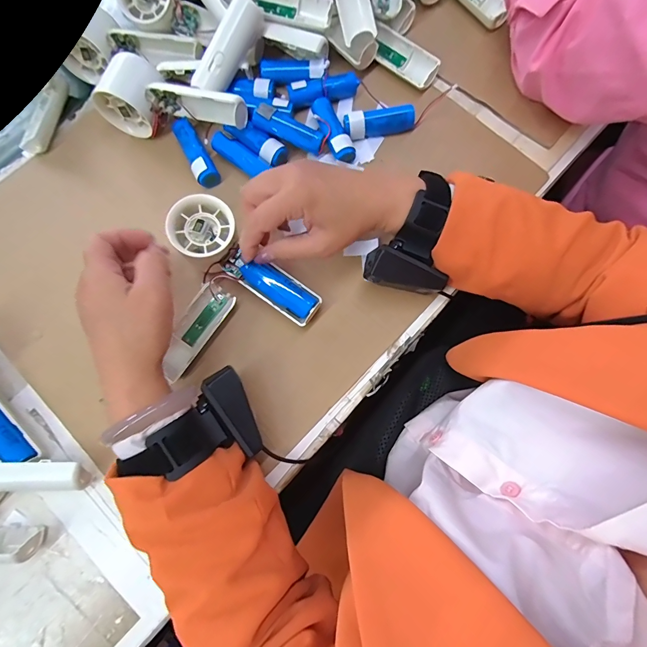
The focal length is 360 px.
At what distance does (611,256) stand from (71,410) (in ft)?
1.595

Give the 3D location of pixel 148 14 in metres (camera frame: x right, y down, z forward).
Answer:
(-0.182, -0.322, 0.378)

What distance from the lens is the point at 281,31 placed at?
369 millimetres

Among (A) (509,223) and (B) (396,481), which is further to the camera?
(B) (396,481)

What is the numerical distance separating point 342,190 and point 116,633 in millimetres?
404

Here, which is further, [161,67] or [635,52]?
[161,67]

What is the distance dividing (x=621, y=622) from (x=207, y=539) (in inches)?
8.45

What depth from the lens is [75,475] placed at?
301 mm

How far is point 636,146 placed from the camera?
376 mm

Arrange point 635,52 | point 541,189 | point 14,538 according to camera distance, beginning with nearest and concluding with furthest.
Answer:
point 635,52
point 14,538
point 541,189

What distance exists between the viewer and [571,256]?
29.9 cm

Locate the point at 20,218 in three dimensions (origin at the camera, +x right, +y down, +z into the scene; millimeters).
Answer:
(-312, -108, 374)

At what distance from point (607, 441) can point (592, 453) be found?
1.1 cm

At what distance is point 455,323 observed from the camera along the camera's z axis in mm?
429

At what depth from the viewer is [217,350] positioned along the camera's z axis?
345 mm

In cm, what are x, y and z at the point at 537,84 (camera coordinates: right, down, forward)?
(20.8, -23.2, 35.2)

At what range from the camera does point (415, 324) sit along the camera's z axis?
34.6cm

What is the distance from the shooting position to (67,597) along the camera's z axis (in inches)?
11.94

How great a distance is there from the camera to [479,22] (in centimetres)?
40.9

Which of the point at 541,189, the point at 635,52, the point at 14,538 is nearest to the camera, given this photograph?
the point at 635,52

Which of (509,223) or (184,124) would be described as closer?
(509,223)

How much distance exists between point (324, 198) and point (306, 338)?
128 millimetres

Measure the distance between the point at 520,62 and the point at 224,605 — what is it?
20.68 inches
